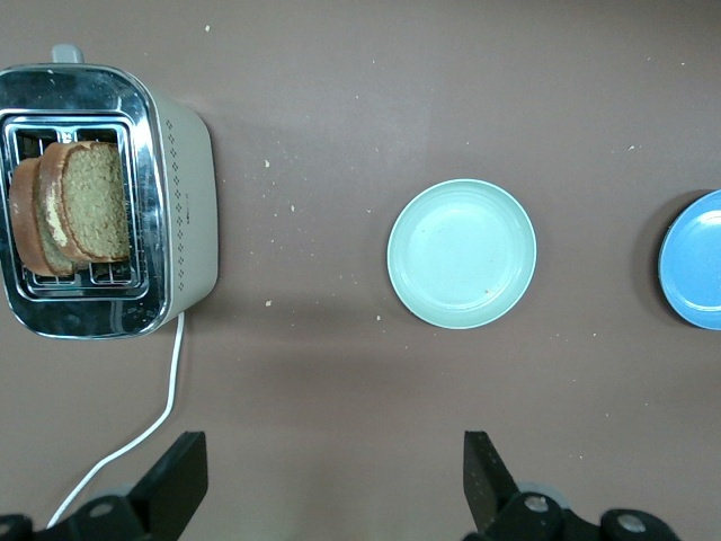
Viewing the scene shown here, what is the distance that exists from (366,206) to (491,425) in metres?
0.364

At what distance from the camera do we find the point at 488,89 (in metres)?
0.560

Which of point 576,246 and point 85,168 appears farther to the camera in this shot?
point 576,246

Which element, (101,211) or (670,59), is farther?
(670,59)

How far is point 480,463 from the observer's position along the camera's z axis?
0.126 meters

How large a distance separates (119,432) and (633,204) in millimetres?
781

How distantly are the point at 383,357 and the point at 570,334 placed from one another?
268mm

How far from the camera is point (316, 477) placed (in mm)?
636

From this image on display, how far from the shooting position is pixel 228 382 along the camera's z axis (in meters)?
0.607

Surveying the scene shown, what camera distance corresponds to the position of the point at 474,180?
0.558m

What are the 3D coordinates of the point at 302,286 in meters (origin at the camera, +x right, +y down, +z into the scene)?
(-0.083, 0.015, 0.589)

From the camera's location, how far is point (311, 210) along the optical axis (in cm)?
57.4

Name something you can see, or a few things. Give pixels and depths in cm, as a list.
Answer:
- pale green plate [462,254]: 58.5 cm
- toaster [180,203]: 43.3 cm
- blue plate [693,259]: 59.4 cm

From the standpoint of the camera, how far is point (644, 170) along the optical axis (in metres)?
0.584

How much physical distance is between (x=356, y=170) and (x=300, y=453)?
0.407 metres

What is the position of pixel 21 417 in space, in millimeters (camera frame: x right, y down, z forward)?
(-476, 198, 602)

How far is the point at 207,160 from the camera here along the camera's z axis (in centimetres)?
52.5

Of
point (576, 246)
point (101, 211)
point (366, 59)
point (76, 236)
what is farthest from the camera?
point (576, 246)
